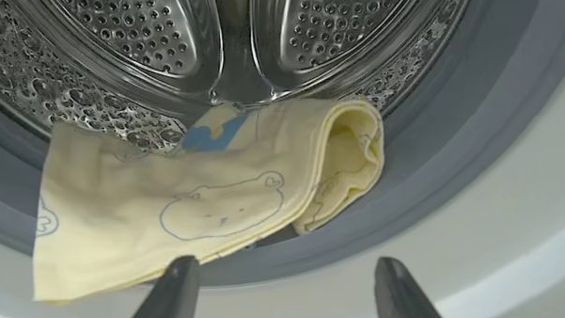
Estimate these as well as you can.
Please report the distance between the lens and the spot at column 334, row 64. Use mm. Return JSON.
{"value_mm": 579}
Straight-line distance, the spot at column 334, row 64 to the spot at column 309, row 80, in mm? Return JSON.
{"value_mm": 36}
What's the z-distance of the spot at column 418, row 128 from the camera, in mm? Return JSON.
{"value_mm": 232}
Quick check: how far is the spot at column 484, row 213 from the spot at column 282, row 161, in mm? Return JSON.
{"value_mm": 114}
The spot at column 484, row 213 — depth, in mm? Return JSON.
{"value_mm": 240}
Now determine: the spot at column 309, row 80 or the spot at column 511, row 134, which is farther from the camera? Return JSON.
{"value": "spot at column 309, row 80"}
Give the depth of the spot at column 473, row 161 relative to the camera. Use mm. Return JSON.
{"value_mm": 216}
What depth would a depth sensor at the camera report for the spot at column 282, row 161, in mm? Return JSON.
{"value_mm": 271}
